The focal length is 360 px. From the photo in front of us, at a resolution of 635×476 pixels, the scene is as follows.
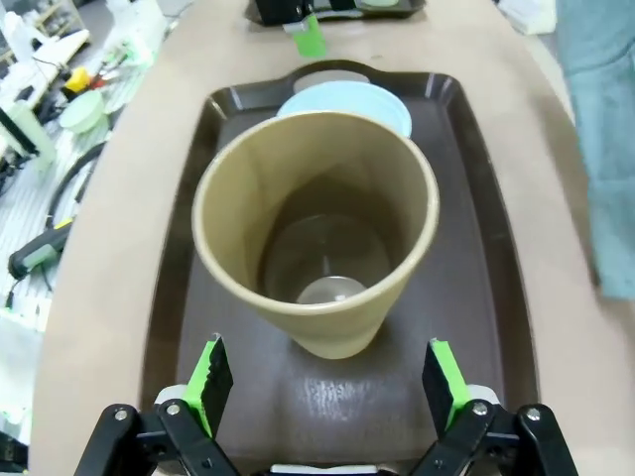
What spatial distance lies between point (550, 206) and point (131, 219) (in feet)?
1.36

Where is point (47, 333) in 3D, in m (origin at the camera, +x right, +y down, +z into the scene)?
(-0.285, 0.091, 0.288)

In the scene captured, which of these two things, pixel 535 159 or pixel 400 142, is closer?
pixel 400 142

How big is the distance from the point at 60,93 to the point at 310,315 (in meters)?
1.04

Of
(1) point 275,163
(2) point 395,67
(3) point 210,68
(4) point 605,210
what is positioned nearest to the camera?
(1) point 275,163

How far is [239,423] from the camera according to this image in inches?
9.23

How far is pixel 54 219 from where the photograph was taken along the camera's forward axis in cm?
54.9

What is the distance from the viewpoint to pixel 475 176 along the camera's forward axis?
0.30 meters

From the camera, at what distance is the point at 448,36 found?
0.43 metres

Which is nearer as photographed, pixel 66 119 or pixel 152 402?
pixel 152 402

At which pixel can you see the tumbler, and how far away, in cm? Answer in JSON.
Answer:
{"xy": [317, 228], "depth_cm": 21.2}

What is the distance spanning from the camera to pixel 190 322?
273mm

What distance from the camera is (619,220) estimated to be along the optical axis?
0.21 metres

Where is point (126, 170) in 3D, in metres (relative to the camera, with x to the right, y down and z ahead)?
(-0.230, -0.090, 0.375)

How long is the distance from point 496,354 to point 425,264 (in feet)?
0.29

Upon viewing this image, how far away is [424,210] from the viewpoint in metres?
0.13

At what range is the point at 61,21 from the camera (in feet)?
6.83

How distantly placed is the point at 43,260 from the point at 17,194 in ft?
0.97
